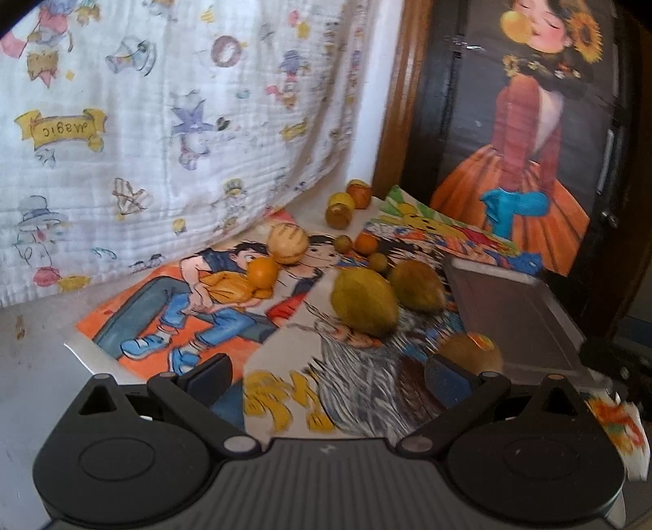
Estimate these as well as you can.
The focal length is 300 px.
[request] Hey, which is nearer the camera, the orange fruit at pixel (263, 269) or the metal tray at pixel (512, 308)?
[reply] the orange fruit
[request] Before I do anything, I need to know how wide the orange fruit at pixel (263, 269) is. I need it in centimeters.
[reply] 3.3cm
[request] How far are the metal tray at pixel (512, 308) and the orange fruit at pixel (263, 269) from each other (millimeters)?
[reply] 342mm
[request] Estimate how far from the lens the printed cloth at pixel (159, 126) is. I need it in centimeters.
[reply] 19.0cm
